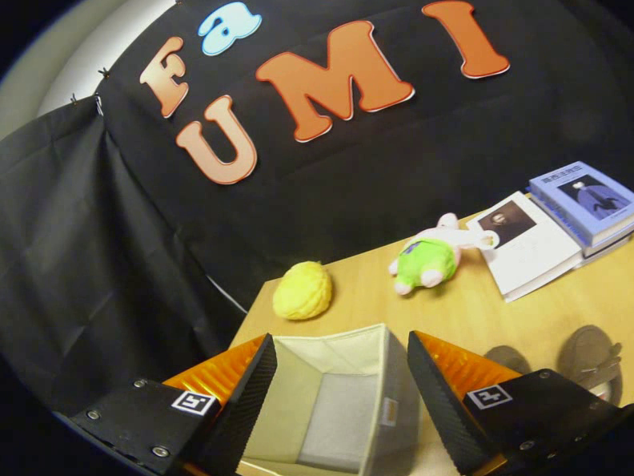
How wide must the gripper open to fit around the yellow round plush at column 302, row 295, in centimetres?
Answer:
13.3cm
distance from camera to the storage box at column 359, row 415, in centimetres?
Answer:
30.6cm
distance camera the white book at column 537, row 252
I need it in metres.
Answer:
0.373m
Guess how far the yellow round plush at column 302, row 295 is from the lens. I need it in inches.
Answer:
22.3in
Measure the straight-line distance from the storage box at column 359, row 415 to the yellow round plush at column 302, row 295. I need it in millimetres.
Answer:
326mm
